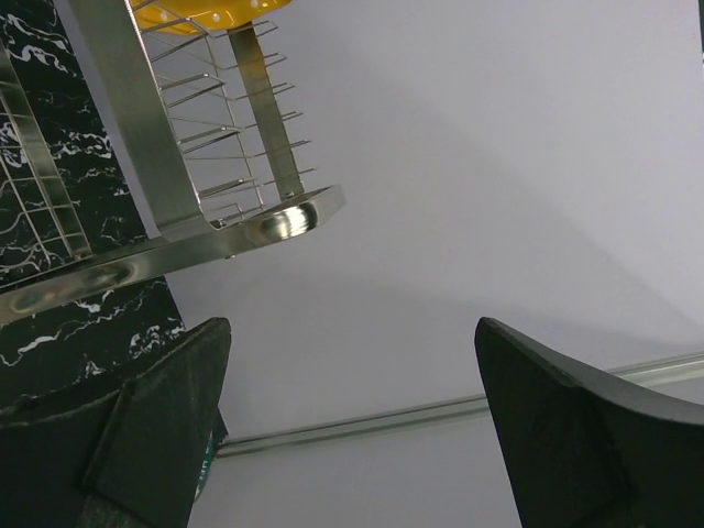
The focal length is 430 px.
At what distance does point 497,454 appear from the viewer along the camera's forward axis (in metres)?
0.66

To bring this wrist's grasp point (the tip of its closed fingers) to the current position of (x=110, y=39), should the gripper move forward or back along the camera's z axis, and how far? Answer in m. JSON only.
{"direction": "forward", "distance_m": 0.068}

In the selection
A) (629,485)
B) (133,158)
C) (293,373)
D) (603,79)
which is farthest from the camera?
(293,373)

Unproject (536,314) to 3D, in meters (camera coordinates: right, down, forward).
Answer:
(0.309, 0.078, 0.737)

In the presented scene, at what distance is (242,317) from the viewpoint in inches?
31.71

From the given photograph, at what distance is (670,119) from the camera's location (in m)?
0.64

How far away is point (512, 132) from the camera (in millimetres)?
667

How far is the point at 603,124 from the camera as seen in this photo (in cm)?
65.2

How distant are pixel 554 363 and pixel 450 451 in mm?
671

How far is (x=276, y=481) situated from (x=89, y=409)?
762mm

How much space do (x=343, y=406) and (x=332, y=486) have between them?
0.16 metres

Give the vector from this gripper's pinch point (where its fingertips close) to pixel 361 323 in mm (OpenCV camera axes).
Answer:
(11, 80, 629)

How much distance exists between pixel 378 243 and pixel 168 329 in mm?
406

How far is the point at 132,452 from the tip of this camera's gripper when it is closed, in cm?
8.0

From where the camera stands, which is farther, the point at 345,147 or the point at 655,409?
the point at 345,147

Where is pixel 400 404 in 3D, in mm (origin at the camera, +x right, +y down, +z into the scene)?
(84, 255, 812)

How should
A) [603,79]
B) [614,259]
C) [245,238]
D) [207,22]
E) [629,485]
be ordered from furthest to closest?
[614,259]
[603,79]
[207,22]
[245,238]
[629,485]

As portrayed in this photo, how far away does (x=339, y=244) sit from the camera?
744mm

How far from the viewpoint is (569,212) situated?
2.264ft

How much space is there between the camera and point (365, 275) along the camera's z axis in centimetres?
75.3

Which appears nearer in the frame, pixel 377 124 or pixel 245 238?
pixel 245 238

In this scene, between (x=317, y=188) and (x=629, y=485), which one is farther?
(x=317, y=188)

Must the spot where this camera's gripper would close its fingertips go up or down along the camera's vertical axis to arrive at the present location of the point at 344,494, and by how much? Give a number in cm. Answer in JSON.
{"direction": "down", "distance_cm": 33.4}

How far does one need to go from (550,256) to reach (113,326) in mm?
700

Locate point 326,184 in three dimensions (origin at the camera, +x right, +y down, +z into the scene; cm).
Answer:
(-5.0, -14.0, 71.6)

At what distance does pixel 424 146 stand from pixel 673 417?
663 mm

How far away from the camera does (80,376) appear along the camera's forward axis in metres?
0.57
